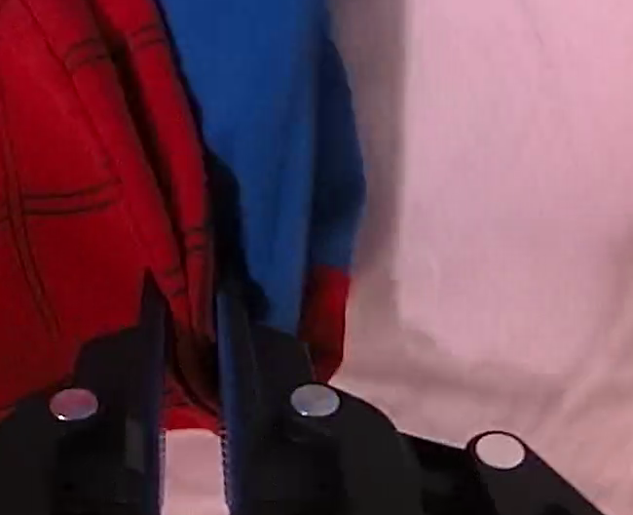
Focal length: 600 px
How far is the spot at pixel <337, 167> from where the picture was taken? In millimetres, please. Estimated at 134mm.
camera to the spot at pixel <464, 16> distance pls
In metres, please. That's 0.15m.
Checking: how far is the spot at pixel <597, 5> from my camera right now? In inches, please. Somewhere near 6in.
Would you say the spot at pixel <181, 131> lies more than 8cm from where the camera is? yes
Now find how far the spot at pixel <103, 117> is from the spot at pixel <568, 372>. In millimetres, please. 134mm
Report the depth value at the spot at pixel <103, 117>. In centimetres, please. Around 11cm.
